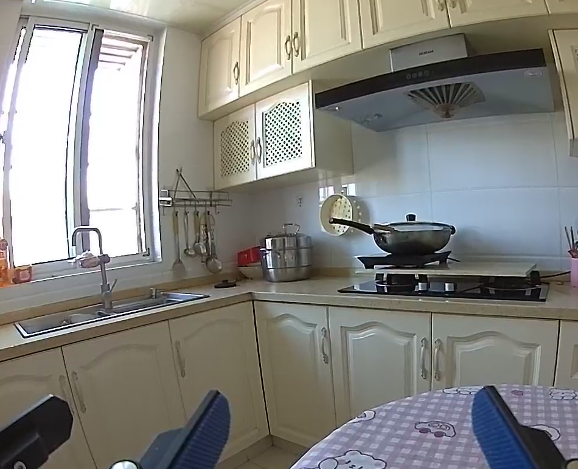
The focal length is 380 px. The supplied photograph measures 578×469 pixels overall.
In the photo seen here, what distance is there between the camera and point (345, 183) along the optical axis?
1.978 metres

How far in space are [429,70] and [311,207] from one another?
1118 millimetres

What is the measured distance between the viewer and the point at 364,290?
1.345m

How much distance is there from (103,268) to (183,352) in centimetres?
56.5

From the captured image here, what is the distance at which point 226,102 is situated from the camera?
197.4 centimetres

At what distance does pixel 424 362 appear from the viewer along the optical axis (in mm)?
1100

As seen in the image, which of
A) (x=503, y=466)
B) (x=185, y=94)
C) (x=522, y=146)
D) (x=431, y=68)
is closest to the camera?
(x=503, y=466)

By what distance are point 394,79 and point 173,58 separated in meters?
1.421

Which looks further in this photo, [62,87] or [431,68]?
[62,87]

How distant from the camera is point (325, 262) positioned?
205.9cm

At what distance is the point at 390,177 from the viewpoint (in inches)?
70.70

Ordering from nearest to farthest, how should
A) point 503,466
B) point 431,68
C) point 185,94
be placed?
point 503,466 < point 431,68 < point 185,94

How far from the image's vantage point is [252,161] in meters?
2.007

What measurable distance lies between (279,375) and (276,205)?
108.0cm

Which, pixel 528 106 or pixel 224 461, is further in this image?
pixel 224 461

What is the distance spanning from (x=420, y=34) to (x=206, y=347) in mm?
1472

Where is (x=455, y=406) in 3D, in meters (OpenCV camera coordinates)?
(0.276, 0.286, 0.537)

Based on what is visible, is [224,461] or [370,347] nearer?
[370,347]

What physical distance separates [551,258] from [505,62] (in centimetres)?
83.5

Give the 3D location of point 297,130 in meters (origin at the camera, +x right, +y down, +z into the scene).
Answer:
(0.031, -0.509, 1.781)

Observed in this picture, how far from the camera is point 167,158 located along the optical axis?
1.992 m

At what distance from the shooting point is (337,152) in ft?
6.063

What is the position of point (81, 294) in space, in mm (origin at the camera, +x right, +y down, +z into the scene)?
(-990, 237, 1567)
